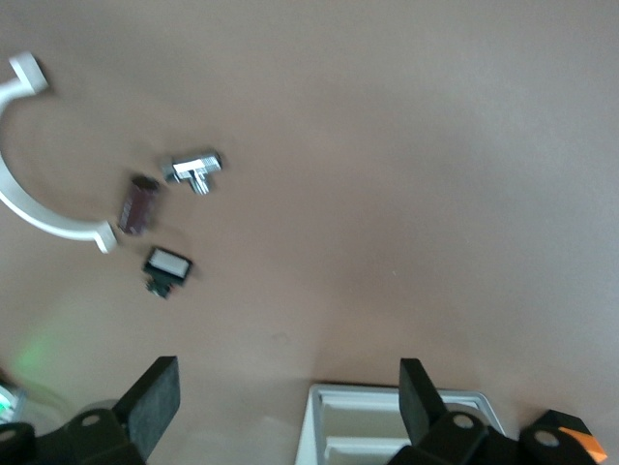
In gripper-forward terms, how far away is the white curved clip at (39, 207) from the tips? 0.252 meters
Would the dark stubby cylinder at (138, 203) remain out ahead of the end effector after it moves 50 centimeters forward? no
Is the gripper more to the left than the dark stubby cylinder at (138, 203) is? no
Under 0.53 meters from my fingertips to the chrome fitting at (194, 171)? yes
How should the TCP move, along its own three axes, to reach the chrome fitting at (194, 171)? 0.109 meters to the left, 0.108 meters up, 0.224 meters forward
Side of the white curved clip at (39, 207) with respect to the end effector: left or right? left
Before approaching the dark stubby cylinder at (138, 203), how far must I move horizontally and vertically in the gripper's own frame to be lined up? 0.171 meters to the left, 0.076 meters up
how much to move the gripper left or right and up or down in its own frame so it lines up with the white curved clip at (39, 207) 0.291 meters to the left, 0.072 meters up
